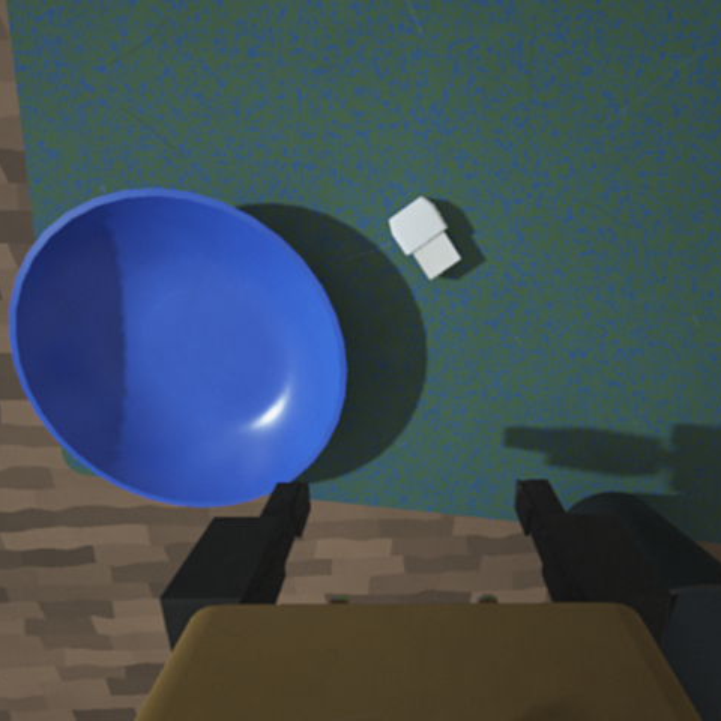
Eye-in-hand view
In the gripper's forward direction, the gap from the tips to the bowl at (177, 347) measures 79 mm.
To center on the bowl at (177, 347), the arm must translate left.
With respect to the gripper tips, the lateral displacement of the plug at (424, 236) is 6 mm right.
